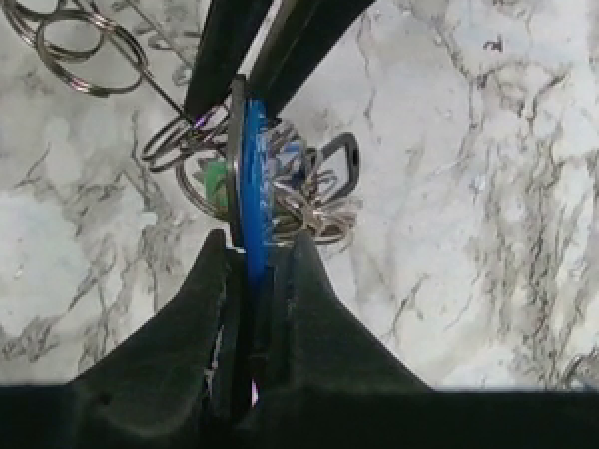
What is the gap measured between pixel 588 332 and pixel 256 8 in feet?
1.018

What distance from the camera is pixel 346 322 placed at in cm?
9.9

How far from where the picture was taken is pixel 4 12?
11.44 inches

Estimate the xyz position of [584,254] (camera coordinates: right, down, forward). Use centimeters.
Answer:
(13.4, 1.4, 37.1)

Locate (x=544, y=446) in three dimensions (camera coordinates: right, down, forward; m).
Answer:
(0.010, 0.009, 0.032)

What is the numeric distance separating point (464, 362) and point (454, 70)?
0.134 metres

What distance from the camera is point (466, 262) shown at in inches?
14.10

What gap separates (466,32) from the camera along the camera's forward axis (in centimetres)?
33.6

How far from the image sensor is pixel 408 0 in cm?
32.7

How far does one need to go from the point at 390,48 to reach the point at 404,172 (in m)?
0.054

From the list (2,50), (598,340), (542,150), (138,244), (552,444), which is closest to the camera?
(552,444)

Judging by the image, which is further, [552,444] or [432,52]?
[432,52]

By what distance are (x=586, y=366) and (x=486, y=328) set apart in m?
0.057

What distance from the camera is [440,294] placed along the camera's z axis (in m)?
0.358

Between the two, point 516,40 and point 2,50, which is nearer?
point 2,50

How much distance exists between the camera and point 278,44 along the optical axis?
12.4 cm

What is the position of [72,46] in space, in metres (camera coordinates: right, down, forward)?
(-0.089, -0.070, 0.303)

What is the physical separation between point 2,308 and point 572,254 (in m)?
0.253

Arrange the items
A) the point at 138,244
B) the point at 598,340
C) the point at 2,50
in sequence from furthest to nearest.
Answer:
the point at 598,340 > the point at 138,244 > the point at 2,50

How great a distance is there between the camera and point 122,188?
31.7cm

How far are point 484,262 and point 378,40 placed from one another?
113mm

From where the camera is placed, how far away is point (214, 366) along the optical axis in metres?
0.086
